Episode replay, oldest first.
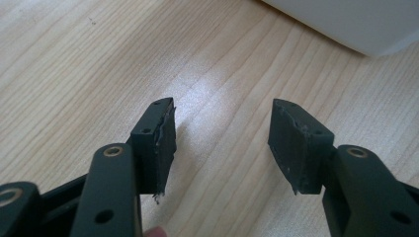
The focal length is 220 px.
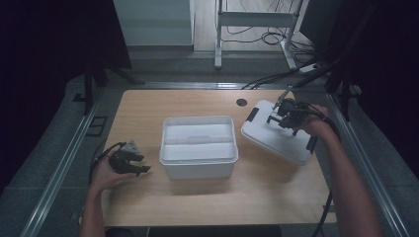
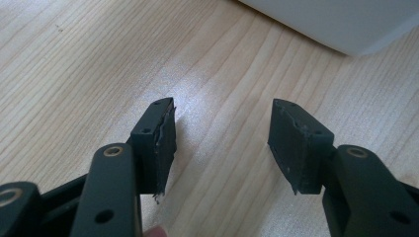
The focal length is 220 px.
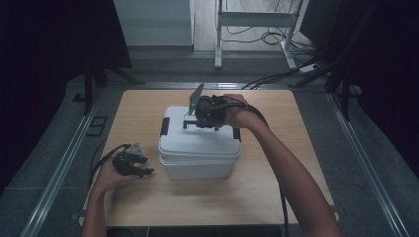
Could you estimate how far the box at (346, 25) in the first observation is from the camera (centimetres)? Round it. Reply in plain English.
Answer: 12 cm or so.
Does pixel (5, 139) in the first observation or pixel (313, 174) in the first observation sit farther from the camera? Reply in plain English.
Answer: Pixel (5, 139) in the first observation lies farther out.
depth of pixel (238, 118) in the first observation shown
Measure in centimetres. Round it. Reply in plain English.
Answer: The camera is 12 cm from pixel (238, 118) in the first observation shown.
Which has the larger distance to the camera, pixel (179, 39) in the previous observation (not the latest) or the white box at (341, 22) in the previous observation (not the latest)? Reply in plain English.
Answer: It would be pixel (179, 39) in the previous observation (not the latest).
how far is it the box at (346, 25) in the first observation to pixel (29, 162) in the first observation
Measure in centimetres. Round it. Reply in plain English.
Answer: I'd say 19 cm.
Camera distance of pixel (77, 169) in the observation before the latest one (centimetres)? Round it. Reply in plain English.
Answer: 11 cm, roughly.
